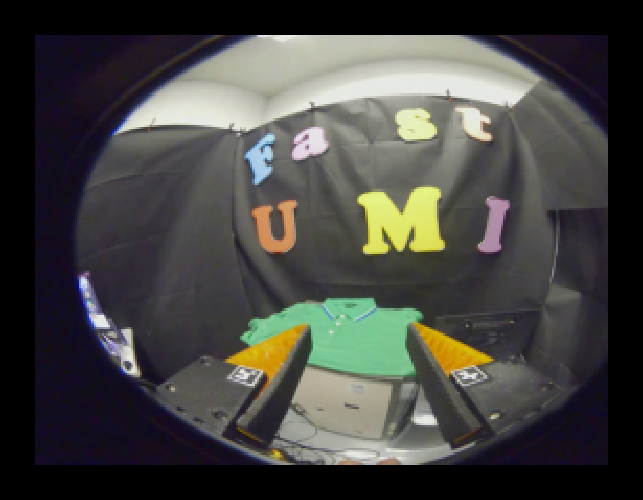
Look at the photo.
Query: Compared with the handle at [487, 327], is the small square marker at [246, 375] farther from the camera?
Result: nope
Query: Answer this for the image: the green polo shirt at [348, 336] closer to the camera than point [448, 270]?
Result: yep
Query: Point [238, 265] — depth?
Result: Maybe 46.3 inches.
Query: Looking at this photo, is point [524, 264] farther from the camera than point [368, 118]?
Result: nope
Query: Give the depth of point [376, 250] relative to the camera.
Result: Roughly 32.9 inches from the viewpoint.
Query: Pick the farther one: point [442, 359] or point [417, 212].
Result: I'd go with point [417, 212].
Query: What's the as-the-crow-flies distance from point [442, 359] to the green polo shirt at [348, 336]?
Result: About 14.0 inches, straight-line.
